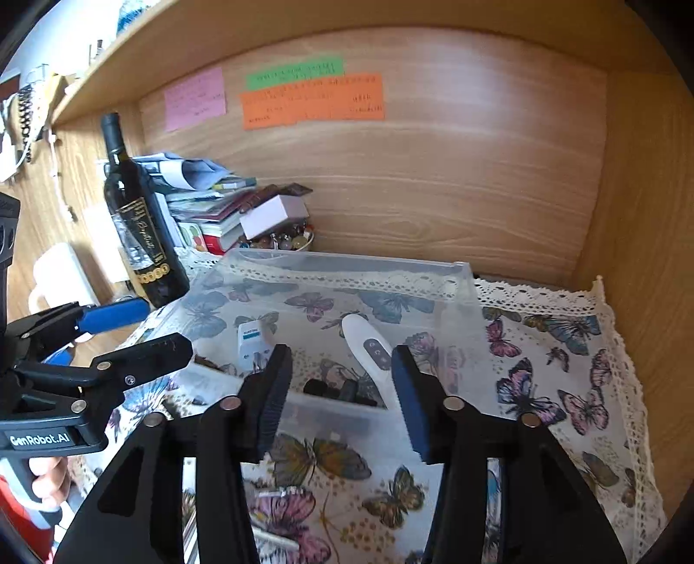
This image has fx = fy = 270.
[request] distance from camera to the spot at pixel (302, 510)?
[a] 22cm
[b] 14cm
[reply] [b]
[request] Where along the depth axis is the spot at pixel (536, 316), counting from the camera?
[a] 8cm
[b] 14cm
[c] 26cm
[reply] [c]
[request] What's the 3D distance the spot at pixel (417, 138) to the spot at pixel (394, 463)?
[a] 34cm
[b] 50cm
[reply] [a]
[request] If I'm looking through this camera, how far away is the spot at pixel (131, 336)?
[a] 28cm
[b] 18cm
[reply] [a]
[request] Report the depth value at the spot at pixel (417, 138).
[a] 50cm
[b] 16cm
[c] 88cm
[d] 29cm
[reply] [d]
